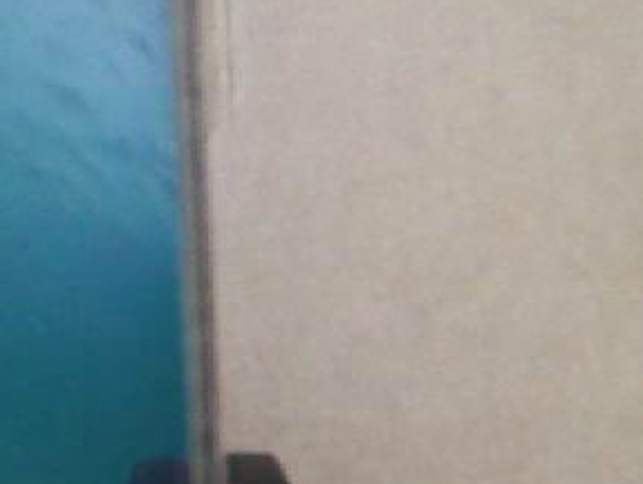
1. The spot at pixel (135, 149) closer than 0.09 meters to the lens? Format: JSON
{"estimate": false}
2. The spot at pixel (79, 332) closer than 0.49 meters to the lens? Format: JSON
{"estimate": true}
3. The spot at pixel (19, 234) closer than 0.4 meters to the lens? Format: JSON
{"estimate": true}
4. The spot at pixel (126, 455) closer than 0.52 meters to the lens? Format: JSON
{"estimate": true}
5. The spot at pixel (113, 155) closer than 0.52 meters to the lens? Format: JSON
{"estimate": true}
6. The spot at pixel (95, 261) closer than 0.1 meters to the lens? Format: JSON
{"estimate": false}
